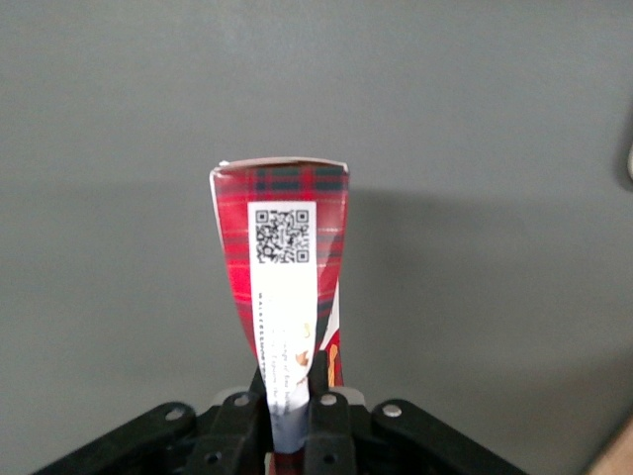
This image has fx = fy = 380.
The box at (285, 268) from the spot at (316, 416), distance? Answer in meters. About 0.042 metres.
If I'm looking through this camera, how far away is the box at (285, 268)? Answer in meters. About 0.109 metres.
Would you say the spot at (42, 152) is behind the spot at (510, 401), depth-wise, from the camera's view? No.
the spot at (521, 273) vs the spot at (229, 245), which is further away The spot at (521, 273).
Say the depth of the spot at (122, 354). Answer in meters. About 0.463 metres.
